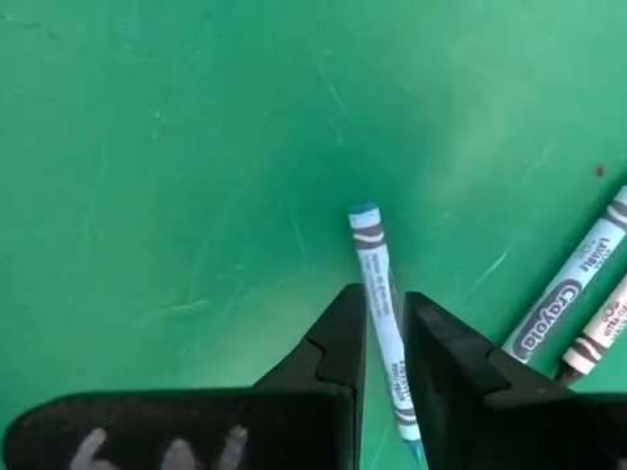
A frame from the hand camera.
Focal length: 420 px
- viewer distance to the spot at pixel (191, 341): 127 millimeters
- the spot at pixel (165, 105) camera distance: 113 millimeters
- depth reading for the light blue crayon at pixel (375, 282): 116 millimeters
- distance camera to the spot at pixel (327, 229): 119 millimeters
